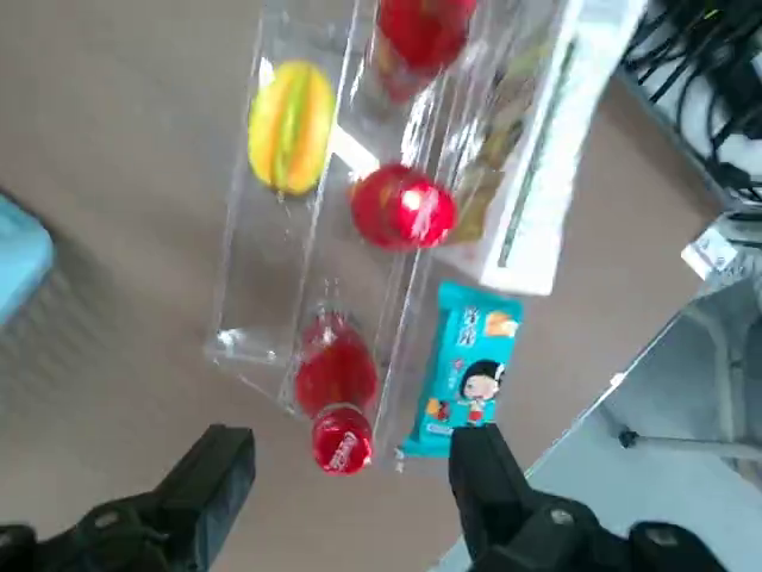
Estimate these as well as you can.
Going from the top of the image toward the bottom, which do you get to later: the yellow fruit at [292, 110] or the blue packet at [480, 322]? The blue packet.
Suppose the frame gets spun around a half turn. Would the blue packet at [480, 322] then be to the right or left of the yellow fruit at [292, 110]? Left.
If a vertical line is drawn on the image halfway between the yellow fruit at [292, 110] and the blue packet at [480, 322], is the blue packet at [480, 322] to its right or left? Right.
